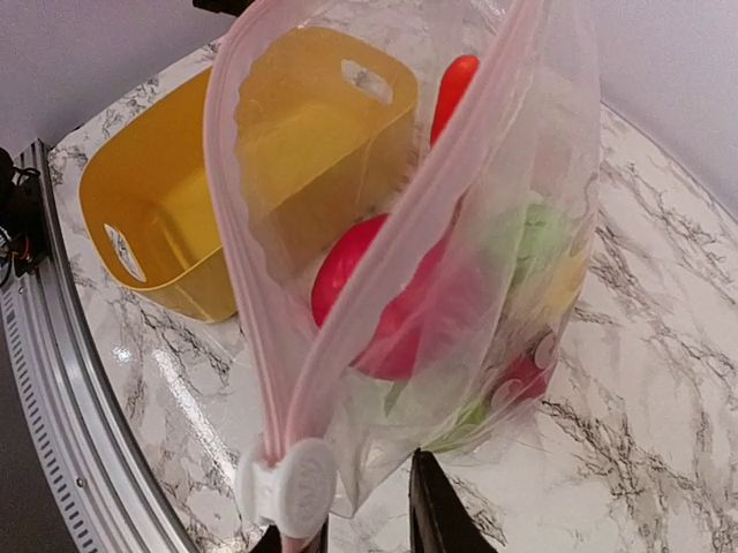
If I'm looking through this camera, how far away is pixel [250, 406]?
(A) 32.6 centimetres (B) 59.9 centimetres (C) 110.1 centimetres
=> (A) 32.6 centimetres
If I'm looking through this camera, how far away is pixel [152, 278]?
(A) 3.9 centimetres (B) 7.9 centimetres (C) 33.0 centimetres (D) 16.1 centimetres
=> (C) 33.0 centimetres
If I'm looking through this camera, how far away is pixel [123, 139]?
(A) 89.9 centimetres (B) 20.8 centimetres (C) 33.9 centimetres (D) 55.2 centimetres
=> (C) 33.9 centimetres
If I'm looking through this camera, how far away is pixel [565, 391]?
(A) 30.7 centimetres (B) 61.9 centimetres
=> (A) 30.7 centimetres
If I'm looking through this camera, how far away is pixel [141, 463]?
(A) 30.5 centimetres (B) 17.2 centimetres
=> (A) 30.5 centimetres
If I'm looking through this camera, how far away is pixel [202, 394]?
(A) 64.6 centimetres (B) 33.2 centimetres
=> (B) 33.2 centimetres
